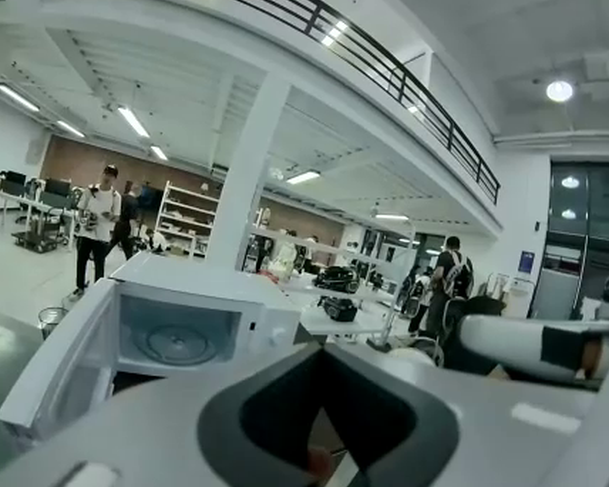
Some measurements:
Depth of the surface at 485,180 from the viewer, in metres? Answer in a sentence.
Seen from the camera, the surface at 485,180 lies at a depth of 3.5 meters.
Distance of the surface at 336,286 from the lens, in metres? Answer in a sentence.
Judging by eye, the surface at 336,286 is 2.1 meters from the camera.
camera to the surface at 148,272 distance pls
(in metres) Answer in a sentence.
The distance from the camera to the surface at 148,272 is 0.5 meters.
How far back from the lens is the surface at 401,181, in metres? Answer in a sentence.
The surface at 401,181 sits 3.3 meters from the camera.
which one closer to camera, the surface at 471,207 or the surface at 340,98? Answer in a sentence.
Looking at the surface at 471,207 and the surface at 340,98, what sits nearer the lens is the surface at 340,98.
Please report the distance between the lens and the surface at 382,191. (in metres) Answer in a sentence.
The range from the camera to the surface at 382,191 is 4.1 meters.
What's the spatial distance between the surface at 148,272 and the surface at 340,98, in metres? Answer in a sentence.
The 3D distance between the surface at 148,272 and the surface at 340,98 comes to 1.8 meters.
Give an estimate of the distance between the surface at 336,286 and the surface at 401,181. (in metres) Answer in a sentence.
Measured point to point, the surface at 336,286 and the surface at 401,181 are 2.3 meters apart.
